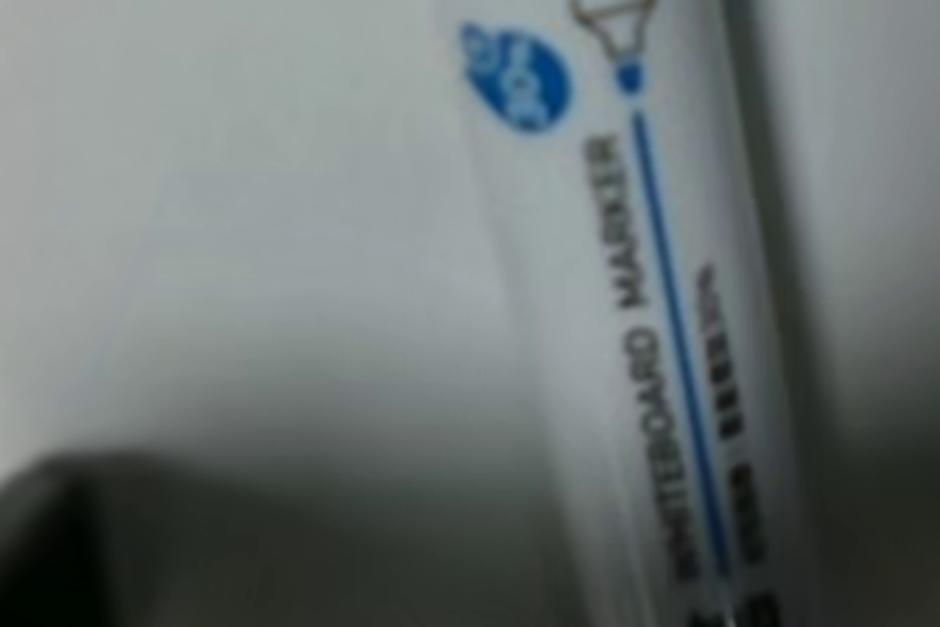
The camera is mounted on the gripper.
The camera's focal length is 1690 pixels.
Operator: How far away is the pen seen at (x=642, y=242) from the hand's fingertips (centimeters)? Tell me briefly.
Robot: Right now, the pen seen at (x=642, y=242) is 4.0 cm from the gripper tips.
